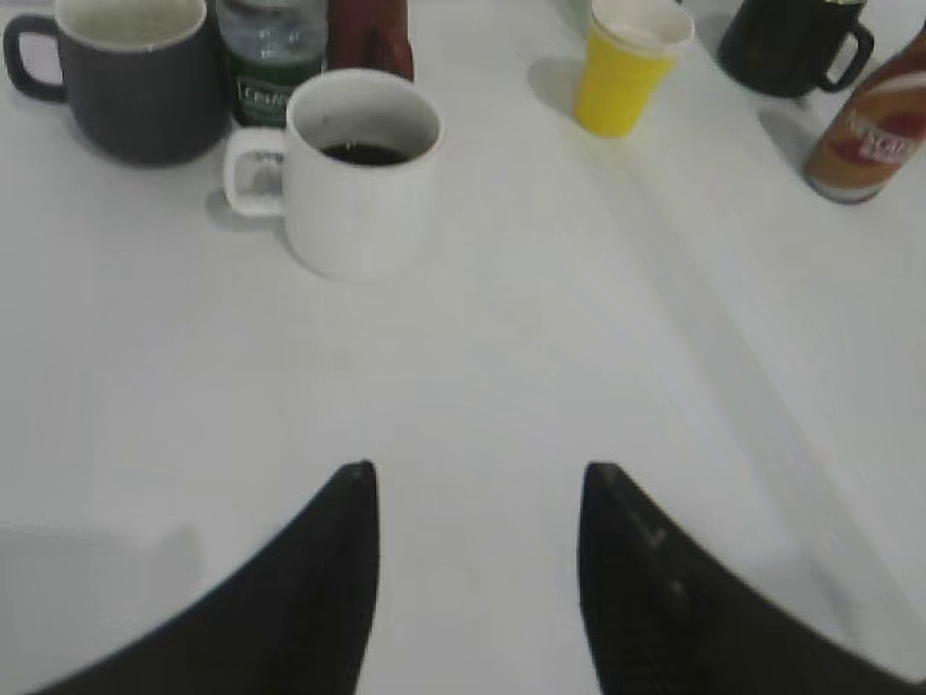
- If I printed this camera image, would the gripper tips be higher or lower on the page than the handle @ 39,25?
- lower
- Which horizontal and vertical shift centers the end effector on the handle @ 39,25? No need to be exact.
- 240mm left; 84mm up
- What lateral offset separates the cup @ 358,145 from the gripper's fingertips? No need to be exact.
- 66mm left
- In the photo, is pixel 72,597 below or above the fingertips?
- below
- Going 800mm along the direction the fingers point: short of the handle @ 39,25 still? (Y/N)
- N
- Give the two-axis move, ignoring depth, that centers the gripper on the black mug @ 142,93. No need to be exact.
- 180mm left; 49mm up
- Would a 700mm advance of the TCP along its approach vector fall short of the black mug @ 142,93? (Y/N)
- N
